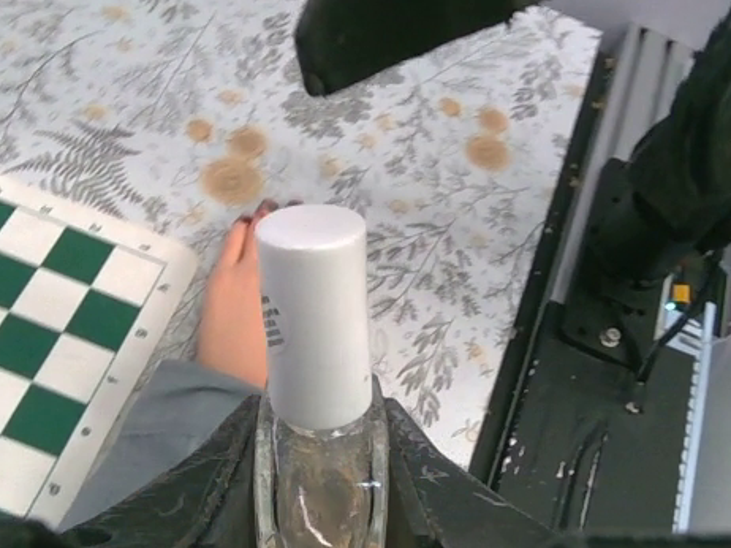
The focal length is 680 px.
### length the white cap please
[1] 33 millimeters [2] 8 millimeters [3] 16 millimeters [4] 68 millimeters
[1]

### What depth would a depth sensor at the camera report for the white cap?
[1] 91 millimeters [2] 44 millimeters
[1]

### I'm about to grab the white cap. How wide is it? No need to be exact.
14 millimeters

### What's the distance from my viewpoint to the bottle?
[1] 102 millimeters [2] 54 millimeters [3] 194 millimeters [4] 369 millimeters
[1]

